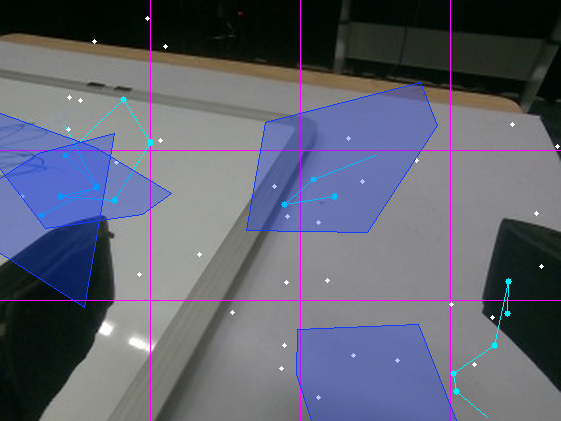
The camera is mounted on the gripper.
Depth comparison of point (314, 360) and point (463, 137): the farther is point (463, 137).
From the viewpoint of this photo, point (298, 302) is 19.3 cm away.
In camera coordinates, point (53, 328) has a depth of 6.3 cm.
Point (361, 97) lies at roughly 39.5 cm from the camera.
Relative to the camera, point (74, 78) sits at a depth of 42.0 cm.
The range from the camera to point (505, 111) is 41.1 cm.
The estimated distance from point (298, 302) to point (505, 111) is 34.9 cm.
